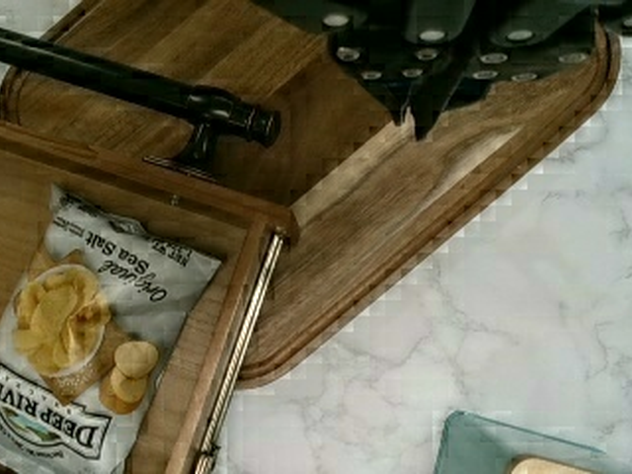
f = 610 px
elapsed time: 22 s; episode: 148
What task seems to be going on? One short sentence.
The gripper seems to be working around an open drawer with a bag of chips in it.
Please estimate how far the point at pixel (415,208) lies from the chip bag at pixel (85,330). Use centimetres. Reply in plain English.
About 23.7 cm apart.
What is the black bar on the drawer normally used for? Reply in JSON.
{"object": "black bar handle", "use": "pulling the drawer open and pushing it closed"}
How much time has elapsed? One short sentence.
The elapsed time is 22 seconds.
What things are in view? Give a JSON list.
["bag of chips", "wooden drawer", "black handle", "metal slide rail", "wooden board or tray", "marble-patterned surface", "teal object", "black gripper"]
